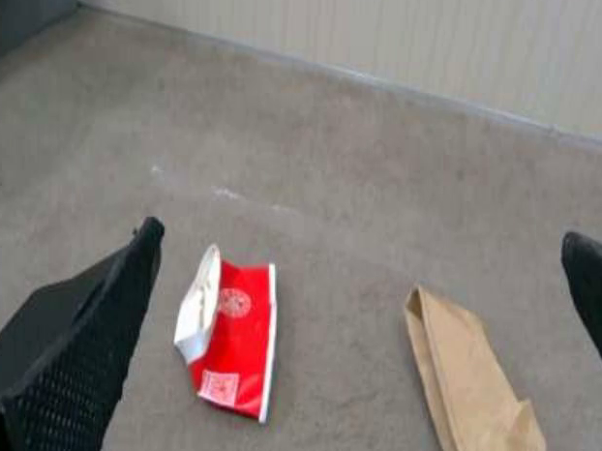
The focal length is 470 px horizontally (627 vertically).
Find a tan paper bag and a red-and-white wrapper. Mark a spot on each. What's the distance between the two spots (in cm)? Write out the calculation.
Tan paper bag: at (473, 410), depth ~ 43.9 cm
Red-and-white wrapper: at (230, 338), depth ~ 49.2 cm
Gap in the image plane ~ 24.1 cm
Depth gap = 49.2 - 43.9 = 5.3 cm
Straight-line distance = sqrt(gap in the image plane**2 + depth gap**2) = sqrt(24.1**2 + 5.3**2) = 24.7 cm
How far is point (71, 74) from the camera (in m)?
0.863
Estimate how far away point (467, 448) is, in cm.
42.0
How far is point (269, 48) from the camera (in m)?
1.012
